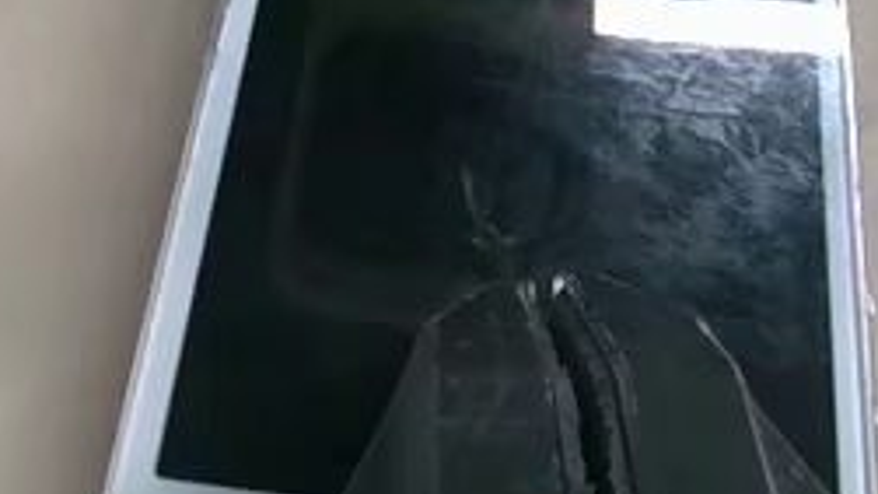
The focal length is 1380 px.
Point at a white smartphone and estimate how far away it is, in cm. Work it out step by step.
Position in the image: (529, 40)
Opposite edges: (185, 152), (857, 249)
Size in the image = √((857 - 185)² + (249 - 152)²) = 679 px
Real size ≈ 5.7 cm
Distance from the camera = focal length × real size / size in the image = 1380 × 5.7 / 679 = 11.6 cm
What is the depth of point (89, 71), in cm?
15.1
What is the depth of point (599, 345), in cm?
8.4
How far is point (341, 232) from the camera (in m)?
0.113
